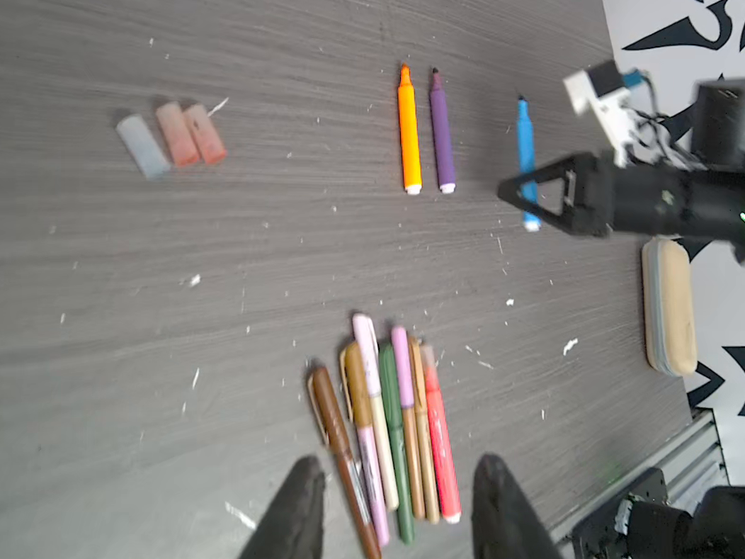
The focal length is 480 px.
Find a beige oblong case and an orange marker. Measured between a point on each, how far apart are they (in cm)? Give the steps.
Beige oblong case: at (668, 297), depth: about 65.7 cm
Orange marker: at (404, 88), depth: about 45.4 cm
Offset in the image plane: about 43.0 cm
Depth offset = 65.7 - 45.4 = 20.3 cm
Straight-line distance = sqrt(offset in the image plane^2 + depth offset^2) = sqrt(43.0^2 + 20.3^2) = 47.6 cm
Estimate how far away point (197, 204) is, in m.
0.32
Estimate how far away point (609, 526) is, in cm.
51.5
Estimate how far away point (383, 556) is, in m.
0.36
